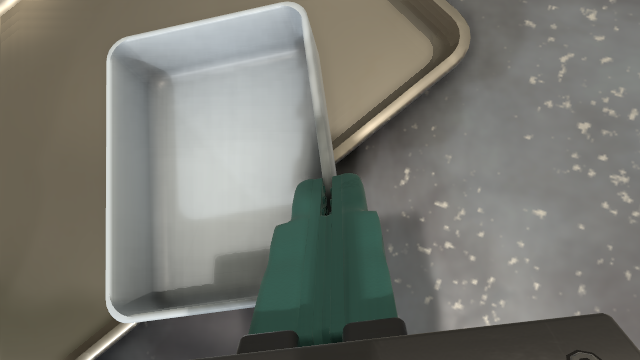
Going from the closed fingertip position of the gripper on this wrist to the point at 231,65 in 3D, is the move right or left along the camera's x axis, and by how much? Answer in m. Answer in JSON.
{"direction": "left", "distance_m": 0.050}

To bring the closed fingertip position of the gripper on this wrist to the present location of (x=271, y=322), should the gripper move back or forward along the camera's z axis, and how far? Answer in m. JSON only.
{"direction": "back", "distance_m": 0.068}

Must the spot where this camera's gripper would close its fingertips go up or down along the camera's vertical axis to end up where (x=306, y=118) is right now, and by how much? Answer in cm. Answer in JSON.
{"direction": "up", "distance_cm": 4.0}

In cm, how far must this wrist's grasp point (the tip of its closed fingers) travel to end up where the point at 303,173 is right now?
3.3

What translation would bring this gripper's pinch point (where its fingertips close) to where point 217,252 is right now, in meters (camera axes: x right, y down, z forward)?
(-0.051, 0.022, 0.024)

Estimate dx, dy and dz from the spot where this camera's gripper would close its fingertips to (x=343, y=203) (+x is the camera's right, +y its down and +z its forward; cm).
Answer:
(0.2, -0.3, -2.7)

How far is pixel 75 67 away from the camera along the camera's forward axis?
0.27 m

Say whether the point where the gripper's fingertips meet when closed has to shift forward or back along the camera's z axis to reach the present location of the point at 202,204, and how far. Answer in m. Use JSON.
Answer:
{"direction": "forward", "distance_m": 0.031}

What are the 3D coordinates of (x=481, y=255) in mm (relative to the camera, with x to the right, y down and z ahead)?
(84, 39, 207)

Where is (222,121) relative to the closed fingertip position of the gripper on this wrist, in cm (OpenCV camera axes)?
(-5.3, -3.9, 3.9)

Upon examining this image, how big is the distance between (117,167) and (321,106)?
0.287 feet

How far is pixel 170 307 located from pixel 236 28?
0.409ft

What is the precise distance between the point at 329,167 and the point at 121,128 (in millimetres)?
94

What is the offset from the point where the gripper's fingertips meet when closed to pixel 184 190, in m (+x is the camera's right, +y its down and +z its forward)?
(-0.069, -0.006, 0.034)

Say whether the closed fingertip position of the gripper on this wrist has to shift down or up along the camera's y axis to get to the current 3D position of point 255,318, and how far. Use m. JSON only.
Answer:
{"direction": "down", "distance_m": 0.020}

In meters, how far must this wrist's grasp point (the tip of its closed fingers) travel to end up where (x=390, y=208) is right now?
0.07

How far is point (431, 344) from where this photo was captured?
6.1 centimetres

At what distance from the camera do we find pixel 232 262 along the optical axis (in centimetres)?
17.5

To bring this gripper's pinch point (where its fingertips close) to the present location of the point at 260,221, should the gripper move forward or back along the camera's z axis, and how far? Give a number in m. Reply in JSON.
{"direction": "forward", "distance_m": 0.024}

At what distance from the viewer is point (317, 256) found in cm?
10.5
